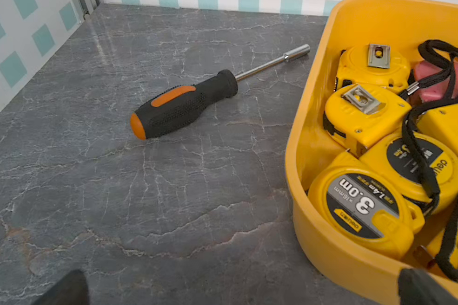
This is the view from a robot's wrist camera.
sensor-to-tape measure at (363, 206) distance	176 mm
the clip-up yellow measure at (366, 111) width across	50 mm
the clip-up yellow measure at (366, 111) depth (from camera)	237 mm
